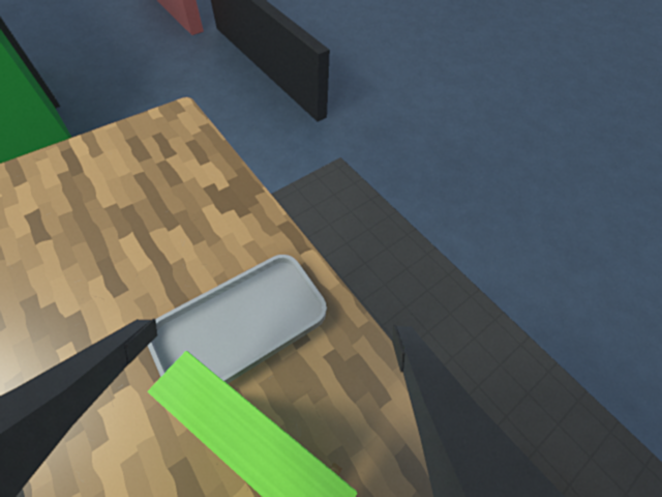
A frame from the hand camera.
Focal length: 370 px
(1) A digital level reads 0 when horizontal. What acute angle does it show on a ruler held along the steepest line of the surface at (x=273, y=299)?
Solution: Roughly 0°
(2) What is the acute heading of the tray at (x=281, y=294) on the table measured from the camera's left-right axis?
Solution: Roughly 34°
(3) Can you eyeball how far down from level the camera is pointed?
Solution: Roughly 58°
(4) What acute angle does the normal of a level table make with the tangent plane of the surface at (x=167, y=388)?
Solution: Roughly 90°
